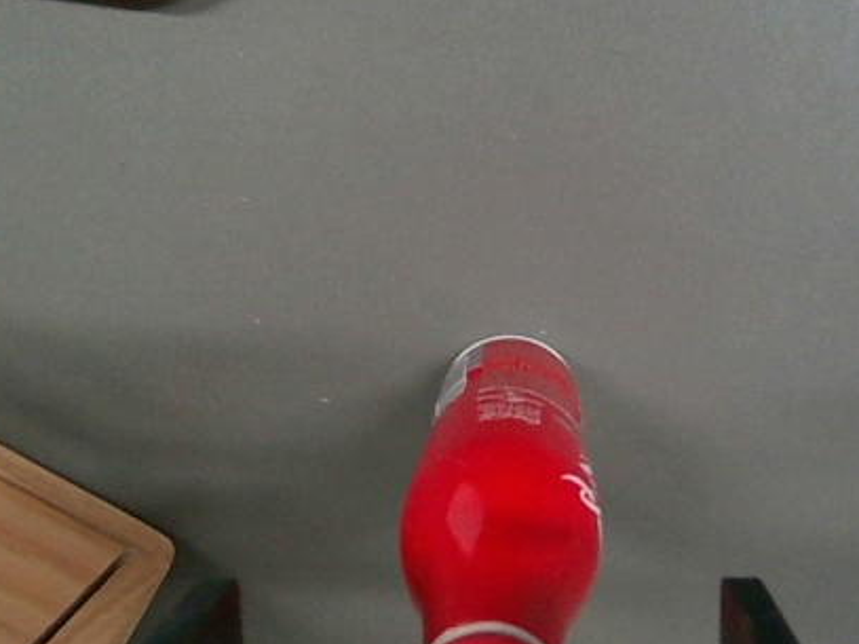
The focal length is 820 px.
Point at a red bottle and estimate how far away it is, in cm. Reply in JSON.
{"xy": [501, 526], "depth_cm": 18.2}
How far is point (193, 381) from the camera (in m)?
0.308
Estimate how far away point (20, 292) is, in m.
0.300
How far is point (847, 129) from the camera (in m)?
0.292
